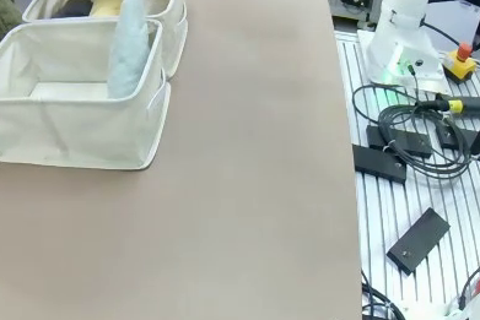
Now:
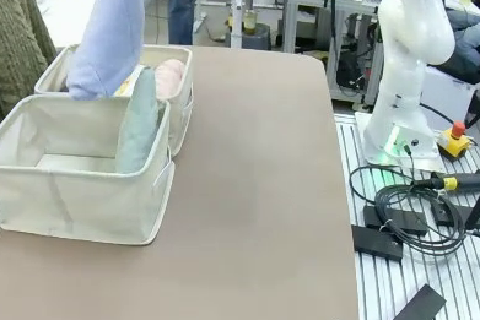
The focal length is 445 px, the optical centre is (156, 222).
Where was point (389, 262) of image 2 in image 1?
[393, 184]
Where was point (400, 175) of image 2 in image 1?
[404, 96]
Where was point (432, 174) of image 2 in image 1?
[437, 96]
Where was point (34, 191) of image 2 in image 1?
[27, 122]
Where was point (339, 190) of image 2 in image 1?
[340, 114]
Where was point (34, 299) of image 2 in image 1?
[33, 230]
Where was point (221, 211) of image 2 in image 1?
[219, 132]
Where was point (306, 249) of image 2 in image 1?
[306, 170]
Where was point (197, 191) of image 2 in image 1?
[194, 113]
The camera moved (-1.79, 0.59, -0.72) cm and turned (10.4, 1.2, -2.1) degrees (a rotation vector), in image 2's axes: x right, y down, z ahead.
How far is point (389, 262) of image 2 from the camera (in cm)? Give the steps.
In image 1: (393, 184)
Lens distortion: too large to triangulate
Estimated depth ≈ 82.3 cm
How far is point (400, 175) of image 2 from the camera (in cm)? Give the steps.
In image 1: (404, 96)
Lens distortion: too large to triangulate
Estimated depth ≈ 99.7 cm
